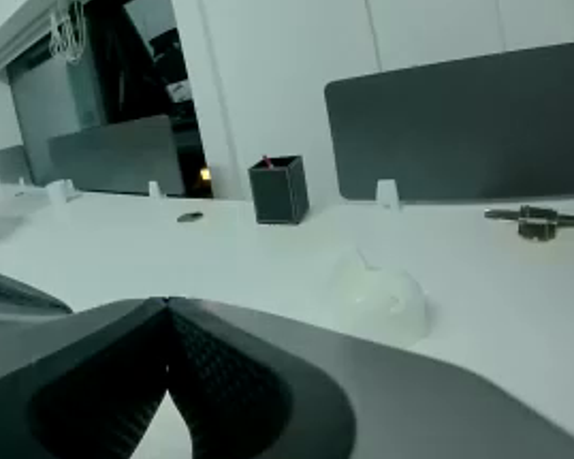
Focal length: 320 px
Operator: What is the distance between the camera and point (48, 257)? Tell me briefly.
Robot: In this image, the depth of point (48, 257) is roughly 608 mm.
Operator: distance from camera to point (387, 304)? Tell me briefly.
Robot: From where the picture was taken, point (387, 304) is about 346 mm away.
Operator: which one closer to camera, point (43, 139) or point (410, 139)? Tell me briefly.
Robot: Checking point (43, 139) against point (410, 139), the one with less depth is point (410, 139).
